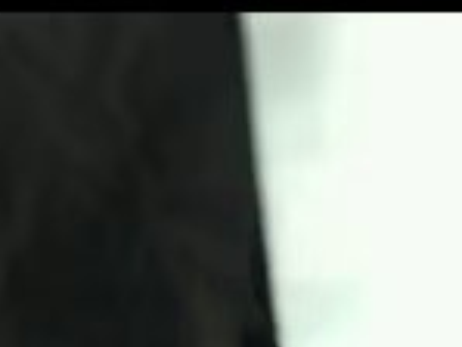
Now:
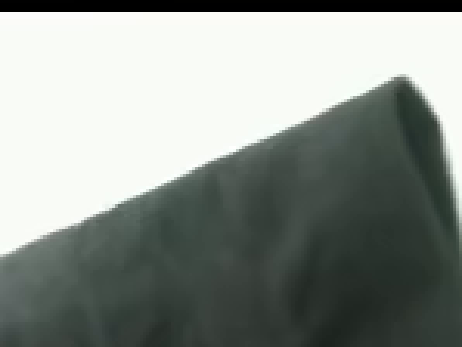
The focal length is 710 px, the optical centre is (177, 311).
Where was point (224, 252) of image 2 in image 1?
[64, 59]
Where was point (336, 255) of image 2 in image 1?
[155, 59]
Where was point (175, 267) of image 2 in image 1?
[20, 73]
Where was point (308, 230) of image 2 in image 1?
[133, 40]
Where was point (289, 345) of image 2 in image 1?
[122, 131]
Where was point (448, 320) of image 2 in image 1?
[234, 105]
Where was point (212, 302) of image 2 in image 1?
[56, 101]
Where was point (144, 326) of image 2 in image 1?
out of view
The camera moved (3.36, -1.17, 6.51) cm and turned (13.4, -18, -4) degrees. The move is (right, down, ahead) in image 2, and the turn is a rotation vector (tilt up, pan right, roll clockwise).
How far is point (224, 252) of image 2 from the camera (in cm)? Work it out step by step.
In image 1: (64, 59)
Lens distortion: small
Without the rotation = (64, 59) rotated by (-13.4, 18, 4) degrees = (301, 236)
Disparity in x = 301 - 224 = 77 px
Pixels from centre = 301 - 177 = 124 px
Depth = (focal length * move right - pixels from centre * move ahead) / disparity = (710 * 3.36 - 124 * 6.51) / 77 = (2385.6 - 807.24) / 77 = 1578.36 / 77 = 20.5 cm
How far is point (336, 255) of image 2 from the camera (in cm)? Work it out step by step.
In image 1: (155, 59)
Lens distortion: small
Without the rotation = (155, 59) rotated by (-13.4, 18, 4) degrees = (392, 236)
Disparity in x = 392 - 336 = 56 px
Pixels from centre = 392 - 177 = 215 px
Depth = (focal length * move right - pixels from centre * move ahead) / disparity = (710 * 3.36 - 215 * 6.51) / 56 = (2385.6 - 1399.65) / 56 = 985.95 / 56 = 17.6 cm
